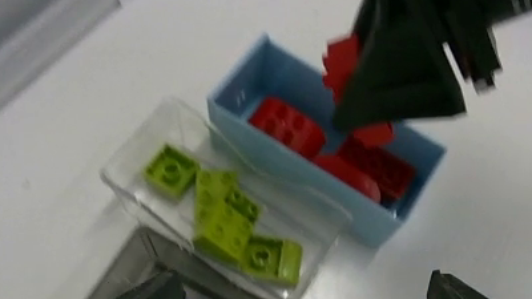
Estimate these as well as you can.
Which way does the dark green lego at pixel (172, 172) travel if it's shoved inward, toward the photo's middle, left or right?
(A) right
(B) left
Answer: (A) right
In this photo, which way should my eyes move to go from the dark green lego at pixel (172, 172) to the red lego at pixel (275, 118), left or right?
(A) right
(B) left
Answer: (A) right
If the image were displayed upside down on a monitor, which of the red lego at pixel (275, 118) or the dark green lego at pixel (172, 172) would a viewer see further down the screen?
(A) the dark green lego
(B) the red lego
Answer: (B) the red lego
